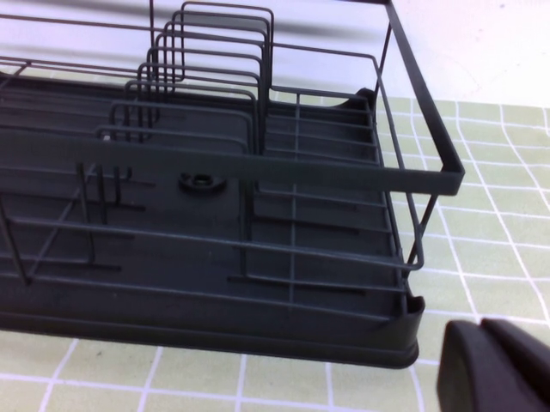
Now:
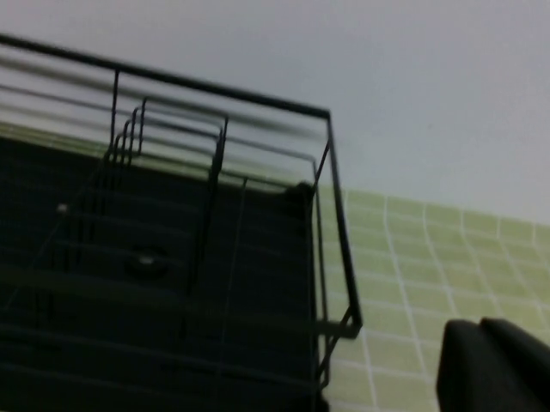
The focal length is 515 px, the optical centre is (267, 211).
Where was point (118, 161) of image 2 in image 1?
[160, 86]
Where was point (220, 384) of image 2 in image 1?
[296, 292]
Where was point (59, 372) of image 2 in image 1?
[121, 287]
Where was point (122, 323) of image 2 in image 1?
[182, 238]
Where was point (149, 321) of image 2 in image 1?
[211, 235]
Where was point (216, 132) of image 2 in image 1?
[262, 46]
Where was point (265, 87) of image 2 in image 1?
out of view
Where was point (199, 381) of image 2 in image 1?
[273, 290]
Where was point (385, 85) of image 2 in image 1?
out of view
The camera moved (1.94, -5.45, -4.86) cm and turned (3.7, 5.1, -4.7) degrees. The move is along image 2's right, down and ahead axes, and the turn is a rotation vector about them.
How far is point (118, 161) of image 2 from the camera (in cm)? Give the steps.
In image 1: (160, 86)
Lens distortion: small
Without the rotation = (160, 86) rotated by (-3.7, -5.1, 4.7) degrees = (123, 108)
Parallax in y = 108 - 161 = -53 px
Pixels from centre = 108 - 211 = -103 px
Depth = (focal length * move down - pixels from centre * move ahead) / parallax = (515 * (-5.45) - (-103) * (-4.86)) / (-53) = (-2806.75 - 500.58) / (-53) = -3307.33 / (-53) = 62.4 cm
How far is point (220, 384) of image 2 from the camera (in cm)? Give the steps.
In image 1: (296, 292)
Lens distortion: small
Without the rotation = (296, 292) rotated by (-3.7, -5.1, 4.7) degrees = (242, 327)
Parallax in y = 327 - 384 = -57 px
Pixels from centre = 327 - 211 = 116 px
Depth = (focal length * move down - pixels from centre * move ahead) / parallax = (515 * (-5.45) - 116 * (-4.86)) / (-57) = (-2806.75 - (-563.76)) / (-57) = -2242.99 / (-57) = 39.4 cm
